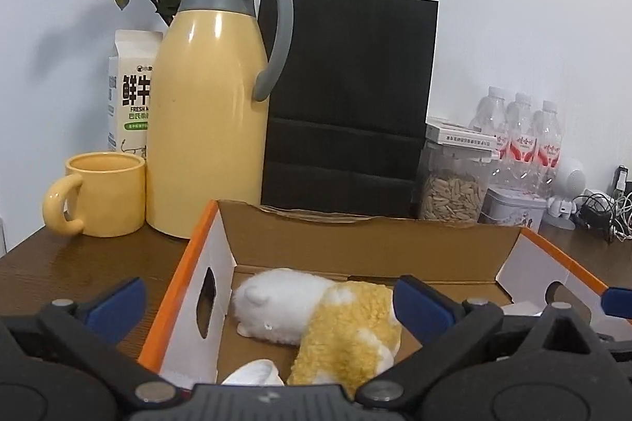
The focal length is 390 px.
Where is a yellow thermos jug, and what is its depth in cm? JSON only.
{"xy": [213, 79], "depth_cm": 37.5}
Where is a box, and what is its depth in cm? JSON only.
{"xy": [193, 343], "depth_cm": 19.8}
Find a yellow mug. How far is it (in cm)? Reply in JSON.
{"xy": [104, 186], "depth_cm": 38.1}
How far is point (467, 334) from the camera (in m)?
0.077
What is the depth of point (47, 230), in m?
0.389
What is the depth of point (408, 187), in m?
0.531
